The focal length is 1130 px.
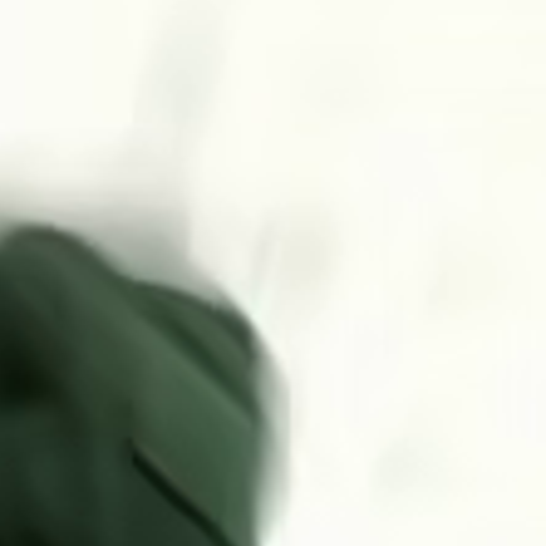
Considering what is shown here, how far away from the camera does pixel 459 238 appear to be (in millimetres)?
530

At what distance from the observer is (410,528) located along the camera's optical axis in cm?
48.0

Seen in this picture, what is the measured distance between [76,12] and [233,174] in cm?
13.3

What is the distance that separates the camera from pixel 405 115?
559 millimetres

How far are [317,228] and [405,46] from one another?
103 mm

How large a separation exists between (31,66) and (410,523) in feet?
1.01

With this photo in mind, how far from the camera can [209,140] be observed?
56.8cm

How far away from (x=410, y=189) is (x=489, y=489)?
0.14m

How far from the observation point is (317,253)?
537mm

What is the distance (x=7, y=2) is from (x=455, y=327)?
0.30m

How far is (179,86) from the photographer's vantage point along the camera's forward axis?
582 mm

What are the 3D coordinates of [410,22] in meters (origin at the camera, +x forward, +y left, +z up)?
(0.579, -0.065, 0.120)

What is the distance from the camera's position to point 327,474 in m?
0.49

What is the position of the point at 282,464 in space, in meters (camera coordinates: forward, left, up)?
(0.498, -0.005, -0.085)

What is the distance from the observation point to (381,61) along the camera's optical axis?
1.879 ft

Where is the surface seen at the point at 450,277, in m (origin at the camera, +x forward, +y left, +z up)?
(0.524, -0.079, -0.003)

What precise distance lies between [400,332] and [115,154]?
6.67 inches

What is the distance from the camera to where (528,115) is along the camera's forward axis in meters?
0.55
